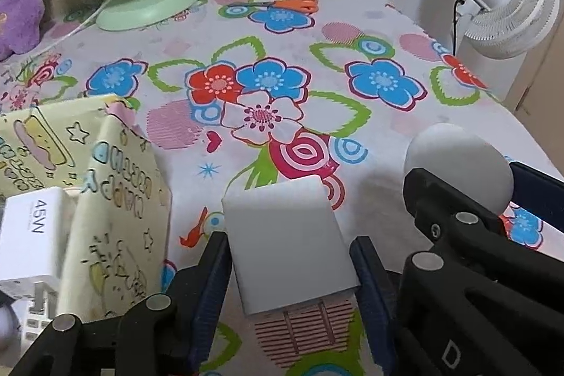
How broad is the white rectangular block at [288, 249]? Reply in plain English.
My estimate is 3.6 cm.
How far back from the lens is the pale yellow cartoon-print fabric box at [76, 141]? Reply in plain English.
I'd estimate 15.9 cm.
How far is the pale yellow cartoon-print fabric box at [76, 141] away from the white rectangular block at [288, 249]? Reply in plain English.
Around 13.9 cm, point to point.
